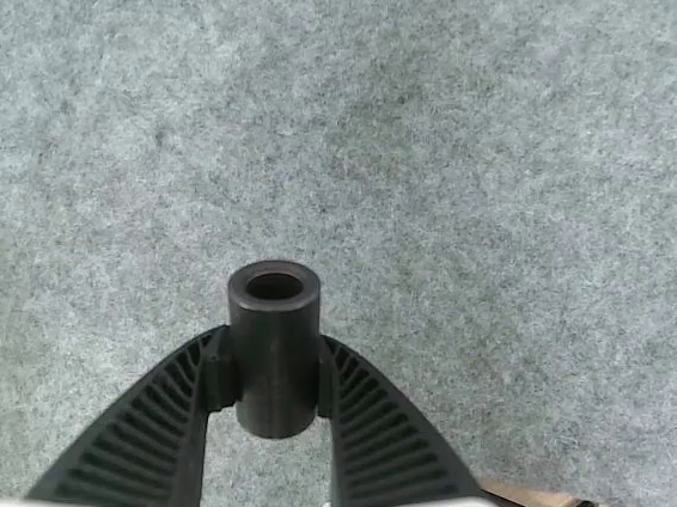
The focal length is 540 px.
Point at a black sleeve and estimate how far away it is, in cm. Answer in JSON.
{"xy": [273, 331], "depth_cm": 11.1}
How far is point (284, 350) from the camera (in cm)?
11.4
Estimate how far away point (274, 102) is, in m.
0.239
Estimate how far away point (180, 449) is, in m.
0.093
